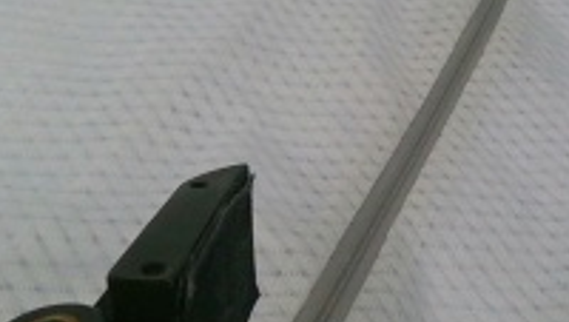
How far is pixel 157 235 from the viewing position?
0.269ft

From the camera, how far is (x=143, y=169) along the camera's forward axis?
19.0 cm

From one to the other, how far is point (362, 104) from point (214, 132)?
0.051m

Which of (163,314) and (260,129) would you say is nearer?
(163,314)

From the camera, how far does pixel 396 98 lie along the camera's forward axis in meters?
0.216

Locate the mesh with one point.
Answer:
(46, 32)

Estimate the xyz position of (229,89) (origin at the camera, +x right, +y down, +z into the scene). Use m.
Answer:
(-0.017, -0.023, 0.211)

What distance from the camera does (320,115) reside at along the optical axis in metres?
0.208

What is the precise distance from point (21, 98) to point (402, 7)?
0.453ft

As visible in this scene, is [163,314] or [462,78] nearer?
[163,314]

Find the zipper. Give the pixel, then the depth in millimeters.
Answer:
(388,203), 192 millimeters

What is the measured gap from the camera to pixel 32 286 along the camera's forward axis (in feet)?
0.549

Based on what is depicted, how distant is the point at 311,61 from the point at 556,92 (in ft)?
0.305

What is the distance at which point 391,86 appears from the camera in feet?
0.716

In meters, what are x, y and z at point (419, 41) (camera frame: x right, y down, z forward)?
(0.051, -0.045, 0.232)

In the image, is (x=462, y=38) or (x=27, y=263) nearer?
(x=27, y=263)

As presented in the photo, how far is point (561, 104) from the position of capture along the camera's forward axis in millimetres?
222

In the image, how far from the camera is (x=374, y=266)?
0.588 feet

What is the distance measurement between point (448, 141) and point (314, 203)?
2.12 inches
